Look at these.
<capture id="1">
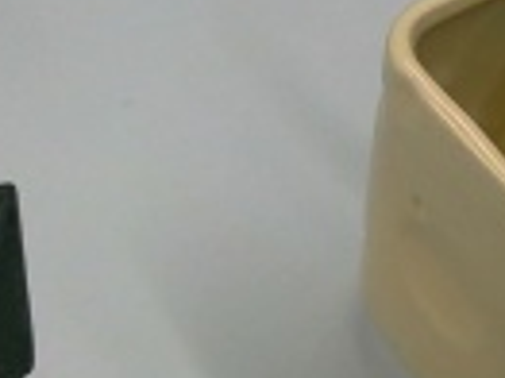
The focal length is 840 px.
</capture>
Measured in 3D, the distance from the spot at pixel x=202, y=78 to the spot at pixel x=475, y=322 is 7 in.
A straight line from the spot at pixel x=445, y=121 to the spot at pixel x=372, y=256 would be 3 in long.
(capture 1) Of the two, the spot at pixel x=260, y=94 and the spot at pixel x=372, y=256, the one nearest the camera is the spot at pixel x=372, y=256.
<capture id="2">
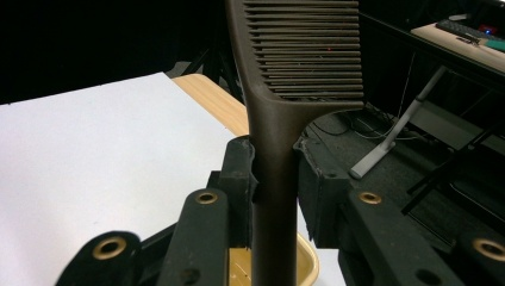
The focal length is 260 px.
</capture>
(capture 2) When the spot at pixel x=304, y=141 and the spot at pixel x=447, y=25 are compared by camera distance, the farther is the spot at pixel x=447, y=25.
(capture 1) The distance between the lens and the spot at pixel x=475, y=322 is 7 in.
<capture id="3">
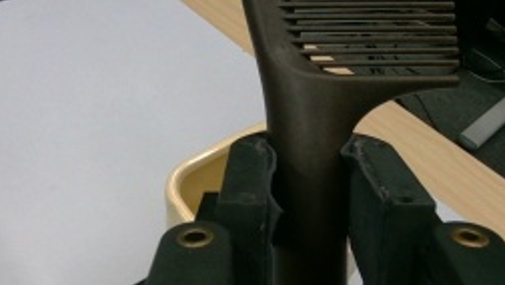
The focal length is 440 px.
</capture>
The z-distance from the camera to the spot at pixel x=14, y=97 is 15 in.
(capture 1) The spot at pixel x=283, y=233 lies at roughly 11 in from the camera.
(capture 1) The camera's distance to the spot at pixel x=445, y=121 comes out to 6 in.
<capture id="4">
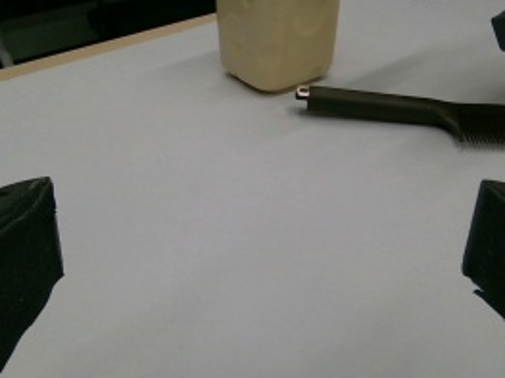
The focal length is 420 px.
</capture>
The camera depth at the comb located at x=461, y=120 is 12 in.
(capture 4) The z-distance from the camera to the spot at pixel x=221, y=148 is 12 in.
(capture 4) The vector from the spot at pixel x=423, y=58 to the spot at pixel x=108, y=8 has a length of 49 in.
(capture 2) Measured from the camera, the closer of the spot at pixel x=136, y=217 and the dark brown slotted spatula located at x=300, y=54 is the dark brown slotted spatula located at x=300, y=54.
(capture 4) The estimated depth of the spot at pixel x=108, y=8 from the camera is 54 in.
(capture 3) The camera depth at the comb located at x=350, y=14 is 4 in.
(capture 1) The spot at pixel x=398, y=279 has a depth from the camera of 8 in.
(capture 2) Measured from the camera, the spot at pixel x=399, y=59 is 61 in away.
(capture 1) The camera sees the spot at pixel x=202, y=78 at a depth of 13 in.
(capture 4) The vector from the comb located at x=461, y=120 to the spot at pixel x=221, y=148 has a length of 7 in.
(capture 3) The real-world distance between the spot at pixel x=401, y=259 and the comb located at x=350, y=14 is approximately 2 in.
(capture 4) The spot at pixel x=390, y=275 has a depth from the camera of 8 in.
